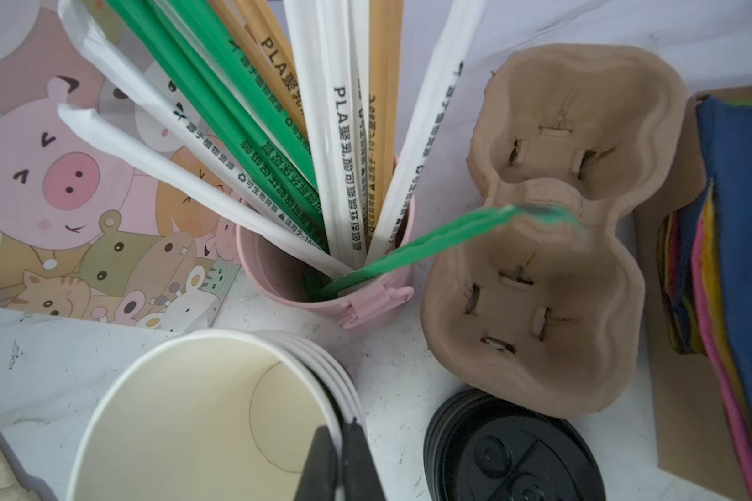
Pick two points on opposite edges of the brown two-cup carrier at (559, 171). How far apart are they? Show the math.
Physical size ~ 21.9 cm
Edges: (516, 403), (584, 43)
Size in the image = sqrt((584 - 516)**2 + (403 - 43)**2) = 366 px
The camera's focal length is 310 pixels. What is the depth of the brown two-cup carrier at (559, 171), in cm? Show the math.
Depth = focal length * physical size / size in the image = 310 * 21.9 / 366 = 18.5 cm
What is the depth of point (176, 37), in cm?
12.7
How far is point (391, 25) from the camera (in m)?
0.110
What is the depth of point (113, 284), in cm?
18.2
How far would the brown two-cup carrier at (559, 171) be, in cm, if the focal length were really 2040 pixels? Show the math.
Depth = focal length * physical size / size in the image = 2040 * 21.9 / 366 = 122.1 cm
